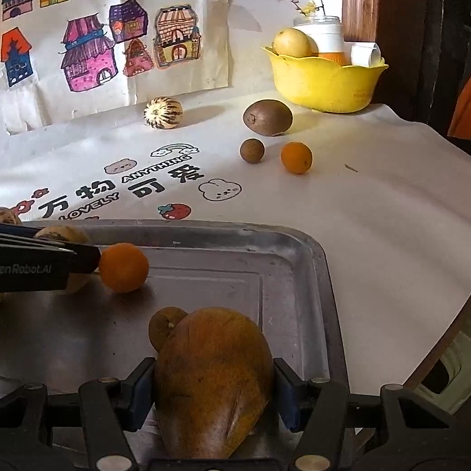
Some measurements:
hey, quick one: if someone slid the white printed worktop cloth near x=410, y=221 over to the brown round fruit near x=163, y=321, would it be getting closer to the camera or farther from it?
=> closer
With the white printed worktop cloth near x=410, y=221 as the fixed target, is the brown round fruit near x=163, y=321 moved down or up in the image?
=> up
Does the small orange near x=123, y=262 measure wider than 50 mm?
=> no
Which direction on screen, down or up, brings the metal tray near x=63, y=342 to the small orange near x=123, y=262?
=> up
Right or left: which way would the small orange near x=123, y=262 need to move to be horizontally centred in the frame?
=> right
Which direction, right or left, gets the metal tray near x=63, y=342 over to the brown round fruit near x=163, y=321?
=> right
